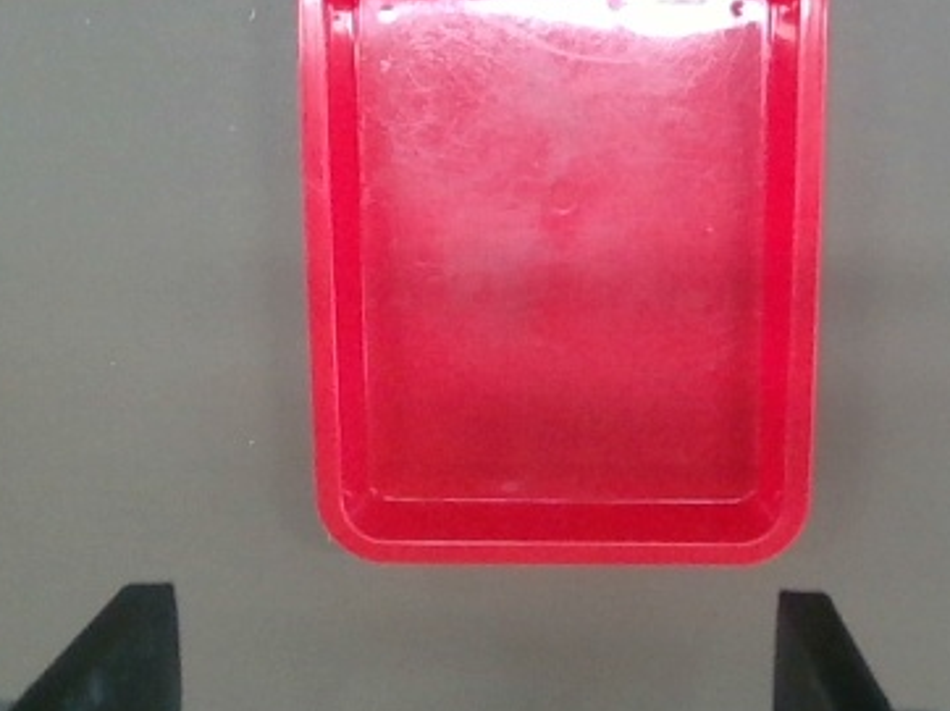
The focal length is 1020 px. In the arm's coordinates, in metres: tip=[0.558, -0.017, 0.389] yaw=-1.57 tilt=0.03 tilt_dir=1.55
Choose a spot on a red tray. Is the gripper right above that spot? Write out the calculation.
Red tray: pixel (562, 121)
Spot straight below the gripper: (550, 270)
Gap right in the image ~ 0.008 m
Gap up in the image ~ 0.079 m
Image right, in the arm's axes = (cos(yaw), sin(yaw)) = (cos(-1.57), sin(-1.57)) = (0.001, -1.000)
Image up, in the arm's axes = (-sin(yaw), cos(yaw)) = (1.000, 0.001)
Move = gap right * image right + gap up * image up = 0.008 * (0.001, -1.000) + 0.079 * (1.000, 0.001) = (0.079, -0.008) m
New position = tip + move = (0.558, -0.017) + (0.079, -0.008) = (0.637, -0.025) m
Length of the move = sqrt(0.079**2 + (-0.008)**2) = 0.079 m
Lined up (within 0.02 m)? 0.079 >= 0.02, so no
